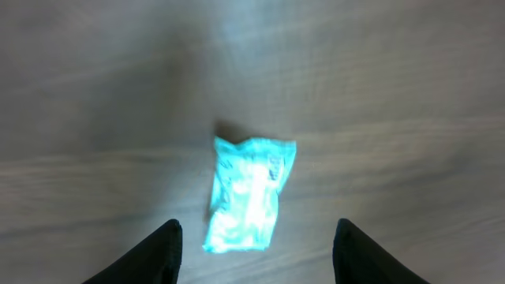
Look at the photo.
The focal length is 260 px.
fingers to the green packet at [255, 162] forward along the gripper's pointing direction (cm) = 14.4
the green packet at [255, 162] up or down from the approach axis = down
